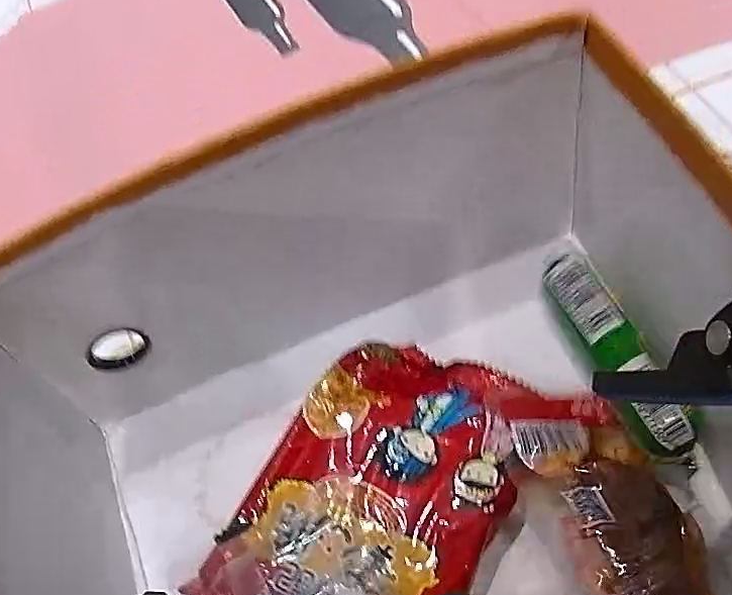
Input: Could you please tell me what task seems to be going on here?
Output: Putting packaged items into a box, or taking them out
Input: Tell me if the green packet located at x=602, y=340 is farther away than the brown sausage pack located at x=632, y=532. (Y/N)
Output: Y.
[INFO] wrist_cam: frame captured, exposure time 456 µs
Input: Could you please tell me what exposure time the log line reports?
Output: 456 µs
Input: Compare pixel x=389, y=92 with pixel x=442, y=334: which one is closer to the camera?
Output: Pixel x=389, y=92.
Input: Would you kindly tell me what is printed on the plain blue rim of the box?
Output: The rim of the box is actually orange-brown, not blue.
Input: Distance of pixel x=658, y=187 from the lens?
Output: 20.6 cm.
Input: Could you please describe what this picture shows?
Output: A close view into an open box with a pale interior and an orange-brown rim, holding a shiny red bag, a brown package in clear wrapping and a green item with barcode labels, with part of a dark gripper at the right edge.
